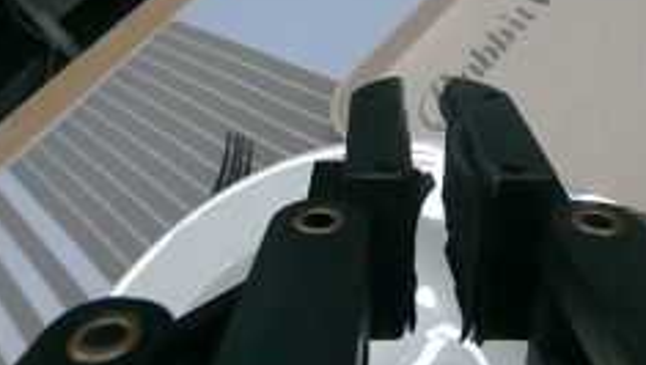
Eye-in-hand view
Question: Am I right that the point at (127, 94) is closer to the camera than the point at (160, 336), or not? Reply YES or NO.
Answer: NO

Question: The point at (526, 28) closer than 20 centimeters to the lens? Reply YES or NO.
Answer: NO

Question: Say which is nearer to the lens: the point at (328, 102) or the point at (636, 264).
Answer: point at (636, 264)

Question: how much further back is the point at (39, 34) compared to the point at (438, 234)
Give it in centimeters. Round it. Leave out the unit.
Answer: 142

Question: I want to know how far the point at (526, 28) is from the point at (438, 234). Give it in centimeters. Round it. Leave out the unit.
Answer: 13

